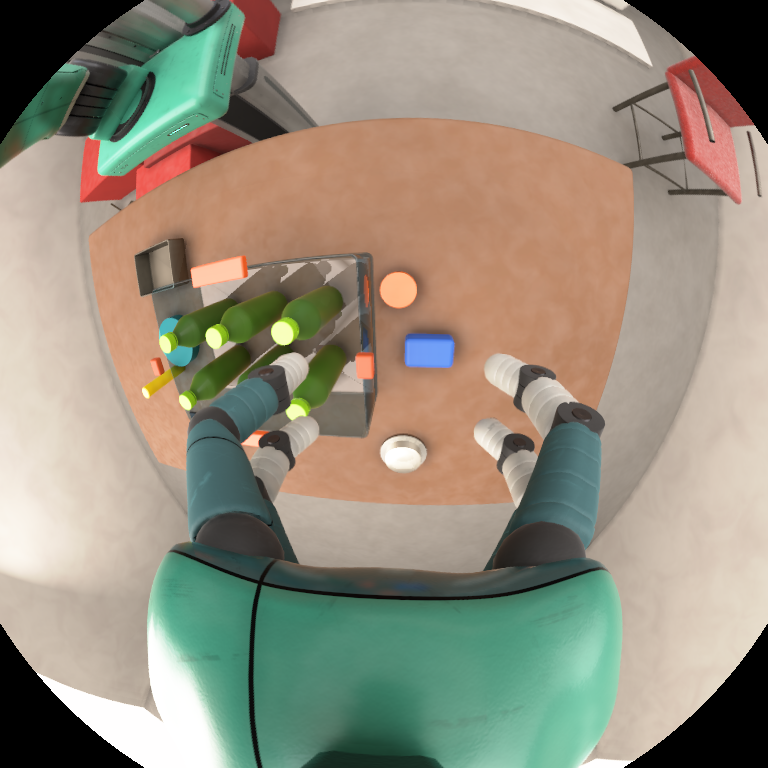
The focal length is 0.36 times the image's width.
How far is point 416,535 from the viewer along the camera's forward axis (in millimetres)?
2163

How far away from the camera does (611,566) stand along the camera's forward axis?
175.2cm

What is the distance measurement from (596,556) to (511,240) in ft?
12.043

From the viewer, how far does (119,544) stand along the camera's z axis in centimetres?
149.9

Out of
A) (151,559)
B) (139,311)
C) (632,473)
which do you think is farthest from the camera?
(151,559)

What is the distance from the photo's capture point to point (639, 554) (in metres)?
1.414

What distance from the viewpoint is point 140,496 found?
197.5 centimetres

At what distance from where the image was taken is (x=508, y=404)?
50.0 centimetres

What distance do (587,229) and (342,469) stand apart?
71.8 centimetres

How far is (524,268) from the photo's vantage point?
37.9 centimetres

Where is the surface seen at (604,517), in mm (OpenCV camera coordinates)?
(2345, 1420, 1981)

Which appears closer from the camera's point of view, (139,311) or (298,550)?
(139,311)

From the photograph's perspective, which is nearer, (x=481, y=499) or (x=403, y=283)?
(x=403, y=283)

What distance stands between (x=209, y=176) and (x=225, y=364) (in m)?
0.371

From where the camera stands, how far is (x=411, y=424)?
1.781ft

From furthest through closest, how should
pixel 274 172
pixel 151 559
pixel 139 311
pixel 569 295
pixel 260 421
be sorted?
pixel 151 559
pixel 139 311
pixel 569 295
pixel 274 172
pixel 260 421

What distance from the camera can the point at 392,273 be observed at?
15.26 inches

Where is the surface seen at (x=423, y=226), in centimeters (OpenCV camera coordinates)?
(6.1, -24.3, 36.9)

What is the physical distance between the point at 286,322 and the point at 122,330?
2.216ft

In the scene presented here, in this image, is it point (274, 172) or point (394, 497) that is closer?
point (274, 172)

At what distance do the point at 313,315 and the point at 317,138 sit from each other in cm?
31.5

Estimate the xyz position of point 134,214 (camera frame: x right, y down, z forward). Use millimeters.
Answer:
(-586, -398, 355)

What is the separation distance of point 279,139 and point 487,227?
1.250 feet
